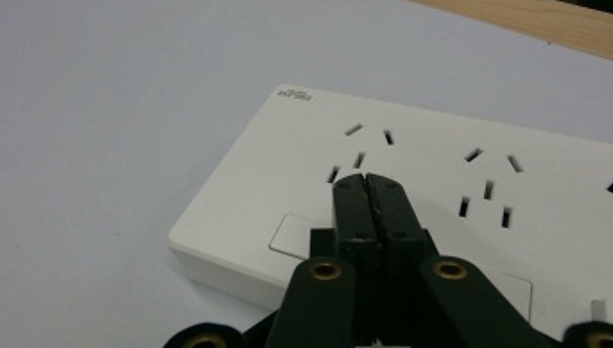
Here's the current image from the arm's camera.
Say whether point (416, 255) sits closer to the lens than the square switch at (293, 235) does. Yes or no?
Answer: Yes
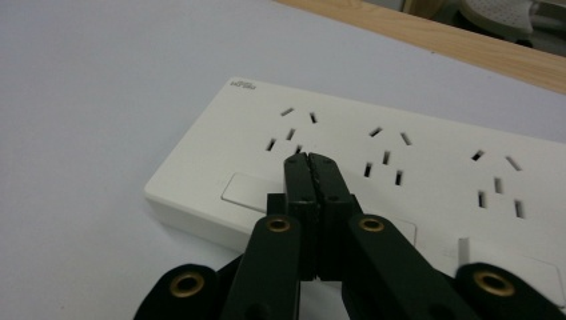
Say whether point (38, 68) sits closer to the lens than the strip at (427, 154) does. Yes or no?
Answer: No
